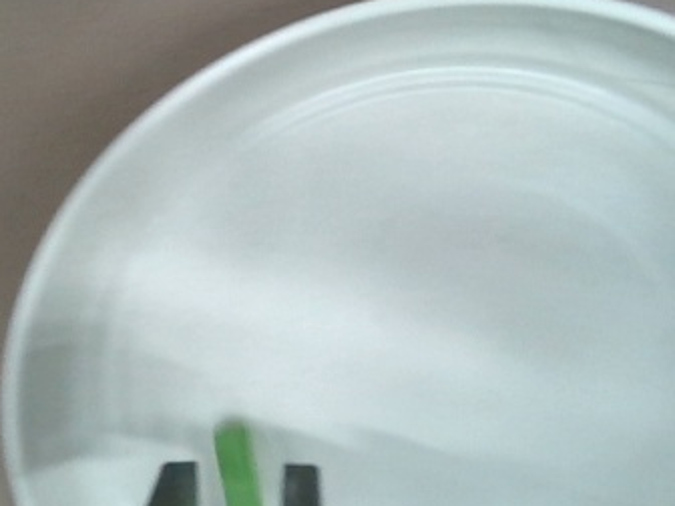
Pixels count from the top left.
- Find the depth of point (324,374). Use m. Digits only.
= 0.187
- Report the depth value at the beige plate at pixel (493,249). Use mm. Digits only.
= 177
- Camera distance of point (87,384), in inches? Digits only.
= 7.0
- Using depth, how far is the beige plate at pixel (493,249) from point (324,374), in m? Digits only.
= 0.049
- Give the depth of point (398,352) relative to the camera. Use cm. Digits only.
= 18.6
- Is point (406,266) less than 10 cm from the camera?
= no
